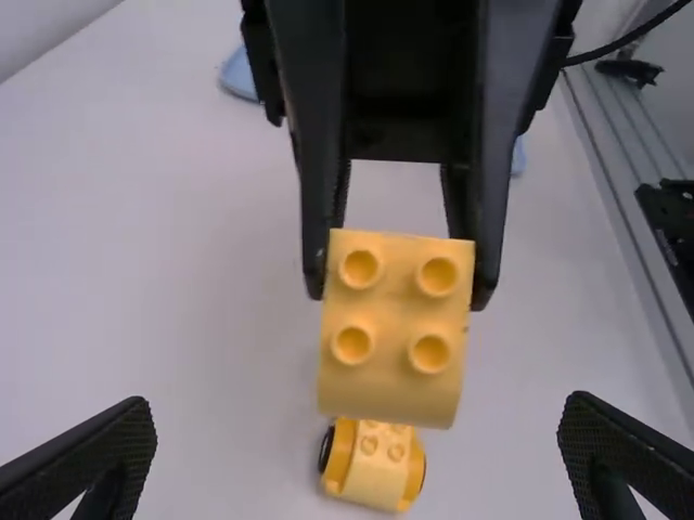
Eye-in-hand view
sideways move to the yellow block seen at [397, 325]: 8mm to the right
the yellow block seen at [397, 325] vertical alignment error from the tool axis, hand camera: 22mm up
